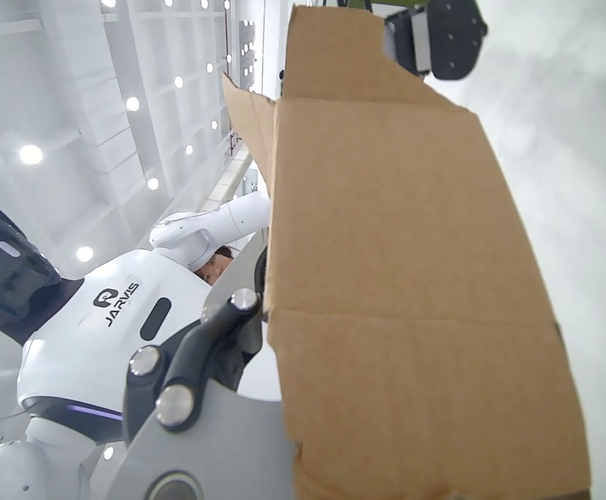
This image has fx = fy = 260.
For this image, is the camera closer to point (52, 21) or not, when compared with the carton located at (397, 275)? no
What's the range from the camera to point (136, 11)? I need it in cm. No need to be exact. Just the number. 365
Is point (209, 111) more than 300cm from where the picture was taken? yes
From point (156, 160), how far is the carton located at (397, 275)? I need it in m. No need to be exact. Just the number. 6.15
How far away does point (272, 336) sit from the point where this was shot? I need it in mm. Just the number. 62
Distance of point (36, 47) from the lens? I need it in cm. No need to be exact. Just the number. 270
